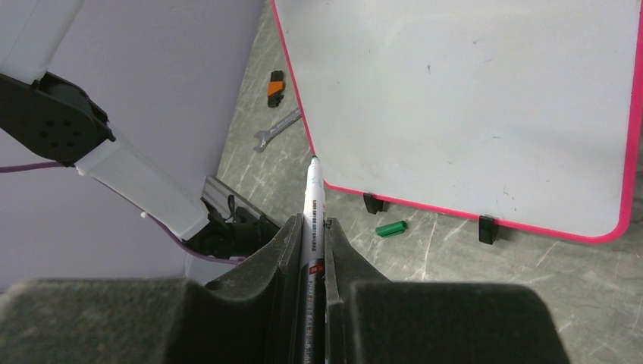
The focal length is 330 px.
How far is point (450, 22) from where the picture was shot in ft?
0.913

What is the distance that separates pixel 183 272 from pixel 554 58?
894mm

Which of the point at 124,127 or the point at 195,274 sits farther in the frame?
the point at 195,274

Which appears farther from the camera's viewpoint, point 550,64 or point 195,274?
point 195,274

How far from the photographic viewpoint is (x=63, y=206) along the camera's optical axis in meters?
0.664

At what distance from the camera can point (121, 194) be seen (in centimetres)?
42.2

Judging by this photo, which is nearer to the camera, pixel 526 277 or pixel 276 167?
pixel 526 277

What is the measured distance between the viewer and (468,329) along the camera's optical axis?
0.099ft

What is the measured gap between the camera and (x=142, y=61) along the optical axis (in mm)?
677

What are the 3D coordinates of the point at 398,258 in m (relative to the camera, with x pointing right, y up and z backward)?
(0.090, -0.099, -0.414)

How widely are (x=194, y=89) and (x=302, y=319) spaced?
76.6 cm

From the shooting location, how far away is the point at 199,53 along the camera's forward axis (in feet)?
2.439

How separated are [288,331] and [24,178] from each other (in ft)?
2.516

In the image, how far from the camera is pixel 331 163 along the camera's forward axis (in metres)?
0.462

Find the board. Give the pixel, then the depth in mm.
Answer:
(470, 98), 293 mm

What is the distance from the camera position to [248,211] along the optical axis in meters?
0.671

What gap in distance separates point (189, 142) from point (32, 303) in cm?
82.0

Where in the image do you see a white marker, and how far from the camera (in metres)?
(312, 189), 0.153 metres

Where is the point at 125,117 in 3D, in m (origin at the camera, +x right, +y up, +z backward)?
(-0.425, 0.134, -0.687)
